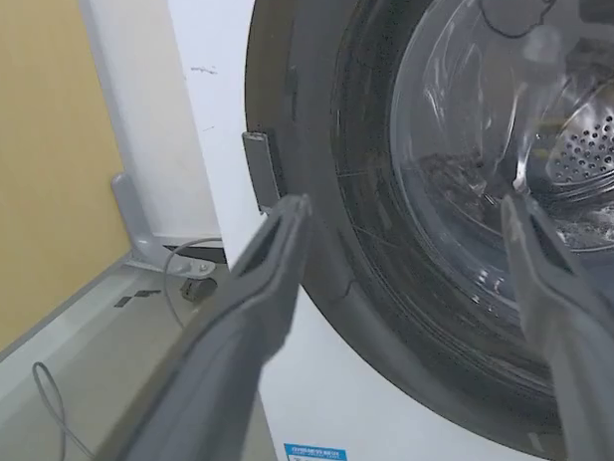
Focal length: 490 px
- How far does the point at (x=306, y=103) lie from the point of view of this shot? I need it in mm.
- 325 mm
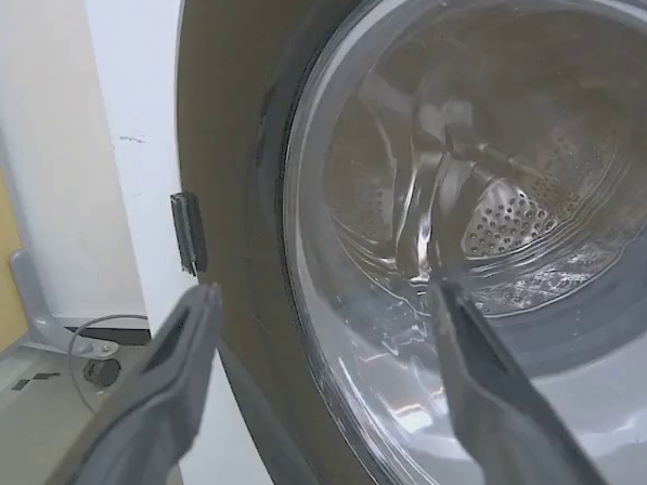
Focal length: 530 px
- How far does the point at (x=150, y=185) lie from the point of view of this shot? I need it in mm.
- 417 mm
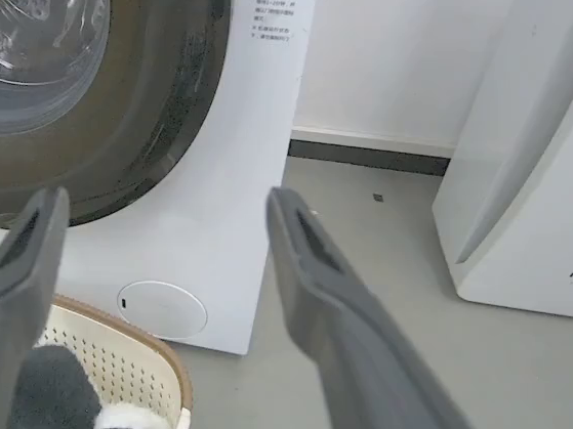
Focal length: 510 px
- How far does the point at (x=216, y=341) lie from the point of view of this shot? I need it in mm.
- 648 mm
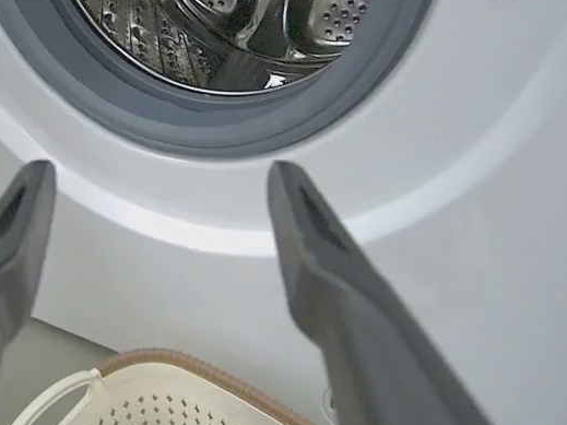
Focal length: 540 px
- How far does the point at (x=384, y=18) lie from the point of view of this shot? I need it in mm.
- 314 mm
